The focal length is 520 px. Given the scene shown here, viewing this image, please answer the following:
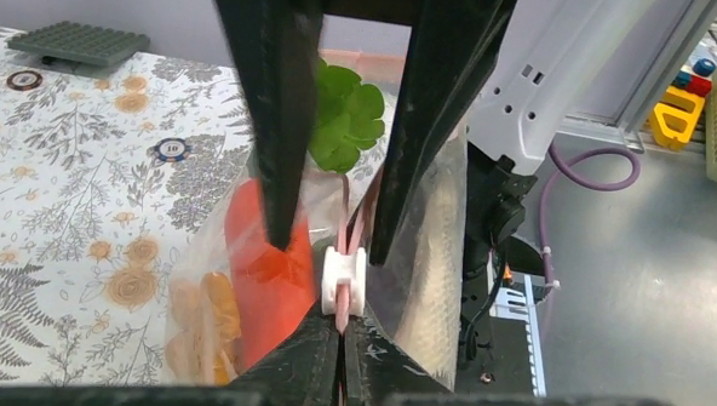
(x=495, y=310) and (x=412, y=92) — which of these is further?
(x=495, y=310)

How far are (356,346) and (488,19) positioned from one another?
0.239 feet

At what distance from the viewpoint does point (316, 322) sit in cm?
11.3

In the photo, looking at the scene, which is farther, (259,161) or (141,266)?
(141,266)

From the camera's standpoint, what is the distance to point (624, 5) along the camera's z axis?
35.7 cm

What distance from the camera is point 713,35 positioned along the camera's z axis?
2.947ft

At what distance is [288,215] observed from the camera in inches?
5.93

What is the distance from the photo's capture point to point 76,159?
0.57 metres

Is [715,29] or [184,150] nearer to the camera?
[184,150]

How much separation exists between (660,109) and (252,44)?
0.77m

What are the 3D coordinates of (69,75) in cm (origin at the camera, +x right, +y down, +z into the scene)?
(-37.1, -16.2, 66.8)

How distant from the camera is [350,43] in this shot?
71.8 cm

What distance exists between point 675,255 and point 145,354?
562 millimetres

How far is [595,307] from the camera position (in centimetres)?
51.9

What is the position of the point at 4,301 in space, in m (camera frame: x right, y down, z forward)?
(-0.308, 0.085, 0.437)

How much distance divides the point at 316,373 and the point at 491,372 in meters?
0.40

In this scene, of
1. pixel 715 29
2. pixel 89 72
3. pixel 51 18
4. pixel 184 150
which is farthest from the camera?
pixel 715 29

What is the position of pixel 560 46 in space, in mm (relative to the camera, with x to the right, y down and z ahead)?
(142, -109, 376)

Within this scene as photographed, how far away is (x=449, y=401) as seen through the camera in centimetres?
3.3

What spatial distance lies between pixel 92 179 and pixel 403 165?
512mm

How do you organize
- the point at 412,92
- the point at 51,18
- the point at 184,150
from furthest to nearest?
the point at 51,18 > the point at 184,150 > the point at 412,92

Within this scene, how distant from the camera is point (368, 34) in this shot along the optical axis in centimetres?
70.8

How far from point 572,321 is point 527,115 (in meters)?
0.23
